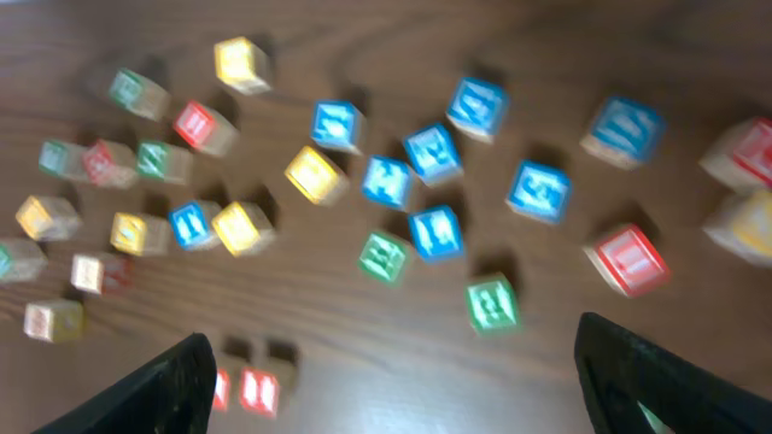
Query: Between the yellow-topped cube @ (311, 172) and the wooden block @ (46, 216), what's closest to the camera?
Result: The yellow-topped cube.
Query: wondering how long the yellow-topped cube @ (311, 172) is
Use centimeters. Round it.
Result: 5 cm.
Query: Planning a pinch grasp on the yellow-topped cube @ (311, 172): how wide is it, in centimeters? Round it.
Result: 3 cm.
